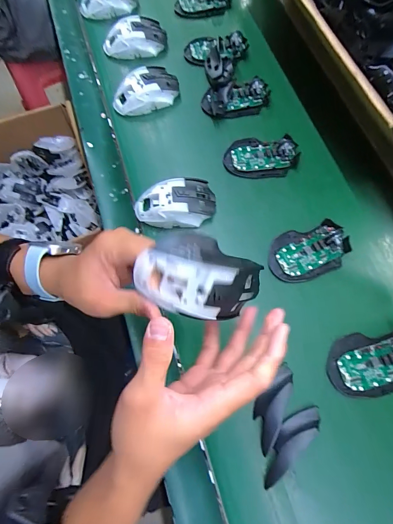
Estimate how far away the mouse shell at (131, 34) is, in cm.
54.1
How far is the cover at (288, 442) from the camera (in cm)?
34.1
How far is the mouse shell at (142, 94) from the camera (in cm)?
50.1
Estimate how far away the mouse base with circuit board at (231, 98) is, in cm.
50.5
